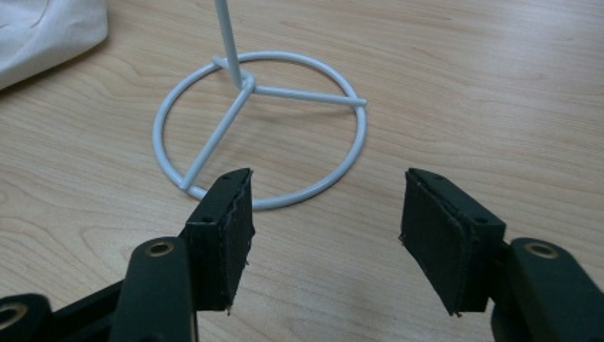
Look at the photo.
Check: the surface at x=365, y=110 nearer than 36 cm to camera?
yes

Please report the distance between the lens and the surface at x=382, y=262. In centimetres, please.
Roughly 14.6 cm.

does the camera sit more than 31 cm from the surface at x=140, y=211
no

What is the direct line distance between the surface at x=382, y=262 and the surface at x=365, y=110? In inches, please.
approx 4.0 in

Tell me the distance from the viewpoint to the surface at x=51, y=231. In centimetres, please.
It's about 15.8 cm away.

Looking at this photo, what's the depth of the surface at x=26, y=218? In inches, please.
It's roughly 6.4 in from the lens.

